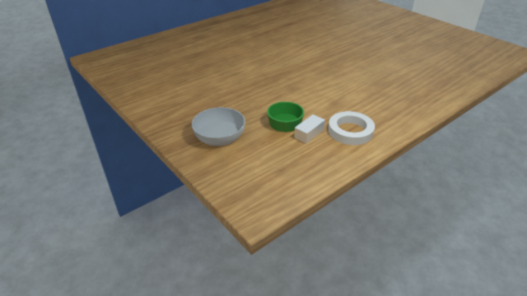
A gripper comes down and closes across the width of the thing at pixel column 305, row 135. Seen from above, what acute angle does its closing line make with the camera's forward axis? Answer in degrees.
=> 49
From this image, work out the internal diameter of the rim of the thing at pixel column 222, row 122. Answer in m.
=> 0.130
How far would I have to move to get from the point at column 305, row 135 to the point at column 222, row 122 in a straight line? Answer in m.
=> 0.228
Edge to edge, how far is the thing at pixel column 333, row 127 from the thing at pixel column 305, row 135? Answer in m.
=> 0.012
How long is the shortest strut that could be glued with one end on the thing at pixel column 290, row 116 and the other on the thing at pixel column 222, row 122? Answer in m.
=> 0.062
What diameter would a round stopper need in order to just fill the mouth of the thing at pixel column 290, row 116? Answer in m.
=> 0.089
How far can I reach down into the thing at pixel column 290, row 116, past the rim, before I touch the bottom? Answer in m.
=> 0.034
